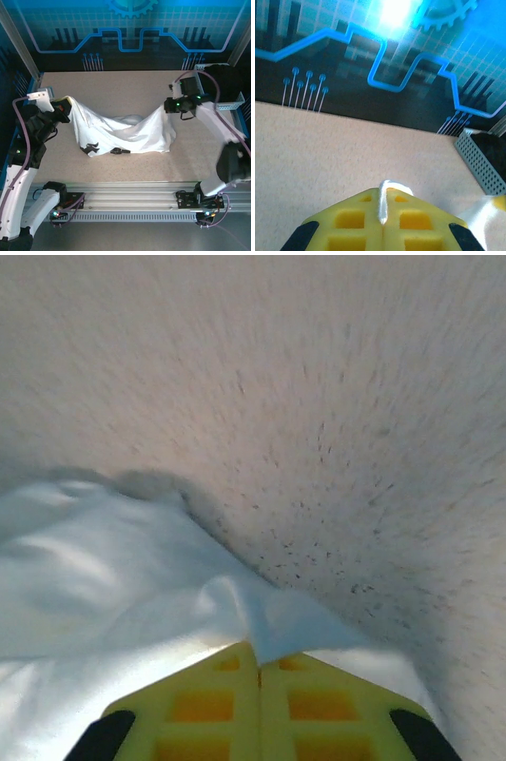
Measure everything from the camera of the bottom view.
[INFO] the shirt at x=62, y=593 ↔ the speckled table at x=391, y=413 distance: 24.2 centimetres
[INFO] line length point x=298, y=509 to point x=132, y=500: 11.6 centimetres
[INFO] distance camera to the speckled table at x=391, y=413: 25.1 centimetres
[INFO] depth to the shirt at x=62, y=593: 27.4 centimetres
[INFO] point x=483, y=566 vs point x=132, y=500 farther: Point x=132, y=500
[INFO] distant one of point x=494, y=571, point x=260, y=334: Point x=260, y=334
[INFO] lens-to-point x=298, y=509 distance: 26.1 centimetres
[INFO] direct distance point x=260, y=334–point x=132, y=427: 11.7 centimetres
